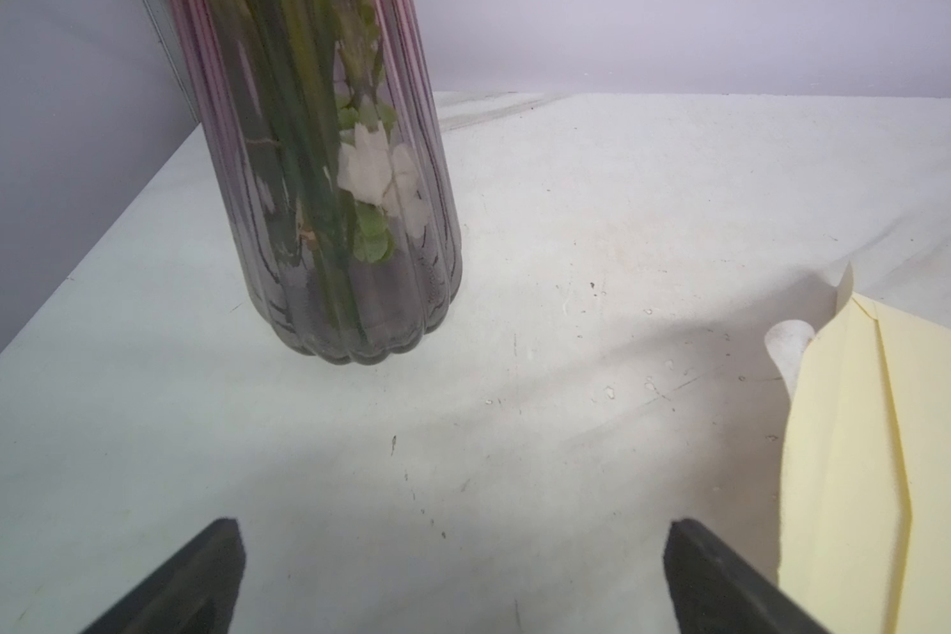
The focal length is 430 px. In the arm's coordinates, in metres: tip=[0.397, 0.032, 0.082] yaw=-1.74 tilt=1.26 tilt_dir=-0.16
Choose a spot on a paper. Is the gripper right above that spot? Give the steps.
Paper: at (932, 460)
Spot straight below the gripper: (466, 616)
Error right in the picture ≈ 0.182 m
Error up in the picture ≈ 0.044 m
Picture right, in the arm's axes = (cos(yaw), sin(yaw)) = (cos(-1.74), sin(-1.74)) = (-0.168, -0.986)
Picture up, in the arm's axes = (-sin(yaw), cos(yaw)) = (0.986, -0.168)
Move = error right * picture right + error up * picture up = 0.182 * (-0.168, -0.986) + 0.044 * (0.986, -0.168) = (0.013, -0.187) m
New position = tip + move = (0.397, 0.032) + (0.013, -0.187) = (0.410, -0.155) m
Distance to move = sqrt(0.013^2 + (-0.187)^2) = 0.187 m
Lined up (within 0.02 m)? 0.187 >= 0.02, so no
